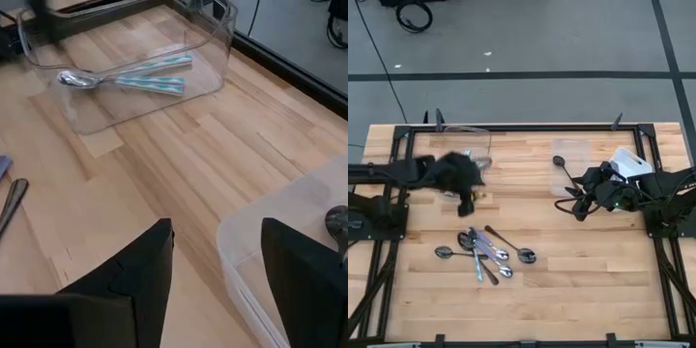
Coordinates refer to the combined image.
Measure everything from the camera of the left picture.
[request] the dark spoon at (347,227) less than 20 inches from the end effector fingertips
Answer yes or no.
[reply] Yes.
